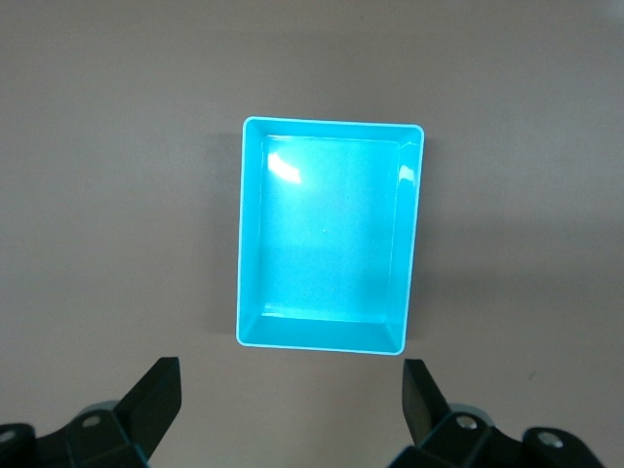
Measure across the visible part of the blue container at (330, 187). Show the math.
Actual size ≈ 24.4 cm
Edges: (240, 231), (414, 240)
Size in pixels = √((414 - 240)² + (240 - 231)²) = 174 px
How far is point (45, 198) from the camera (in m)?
0.616
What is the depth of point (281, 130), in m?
0.552
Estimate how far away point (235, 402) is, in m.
0.660
